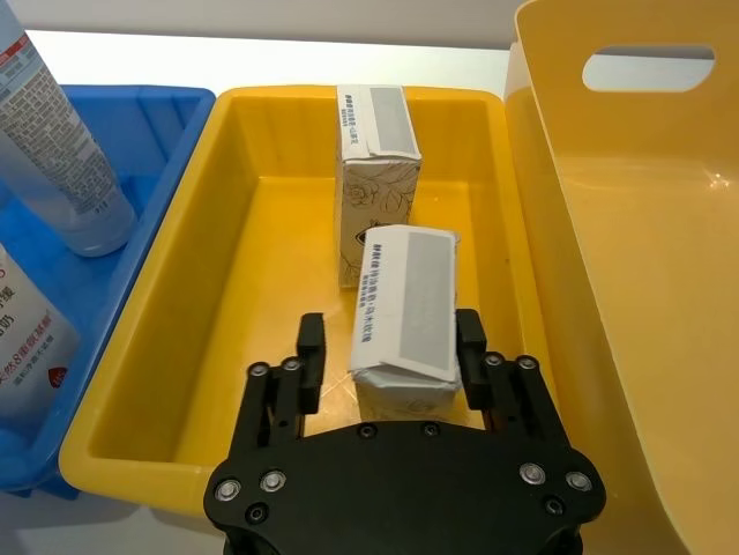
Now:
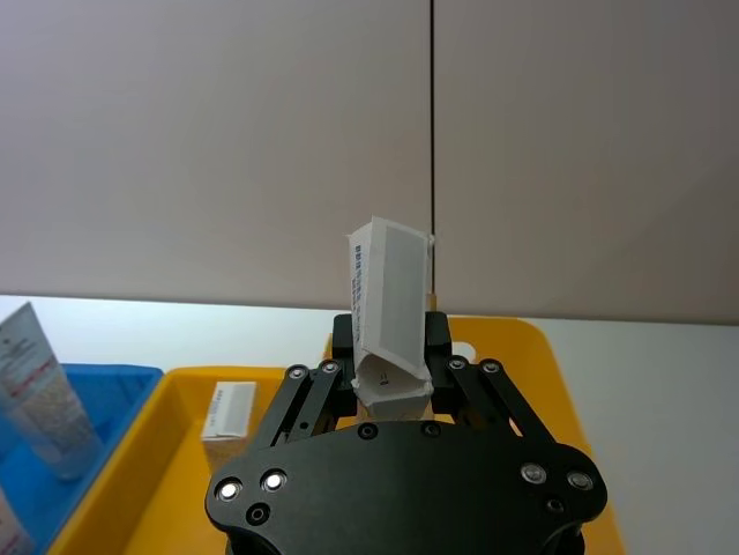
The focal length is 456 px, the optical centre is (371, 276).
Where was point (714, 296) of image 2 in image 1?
out of view
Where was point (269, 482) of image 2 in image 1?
on the gripper
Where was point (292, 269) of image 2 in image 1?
out of view
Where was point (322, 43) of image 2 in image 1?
out of view
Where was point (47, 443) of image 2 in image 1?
[53, 192]
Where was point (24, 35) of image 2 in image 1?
out of view
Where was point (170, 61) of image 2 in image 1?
out of view
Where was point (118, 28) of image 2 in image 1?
out of view
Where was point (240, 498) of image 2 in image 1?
on the gripper
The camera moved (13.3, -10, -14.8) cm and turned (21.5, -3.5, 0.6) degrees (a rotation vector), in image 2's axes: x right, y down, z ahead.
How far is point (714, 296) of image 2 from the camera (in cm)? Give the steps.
Match in image 1: out of view, so can't triangulate
Depth ~ 57.2 cm
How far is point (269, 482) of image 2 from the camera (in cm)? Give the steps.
Match in image 1: it moves with the camera, so can't triangulate
Depth ~ 11.1 cm
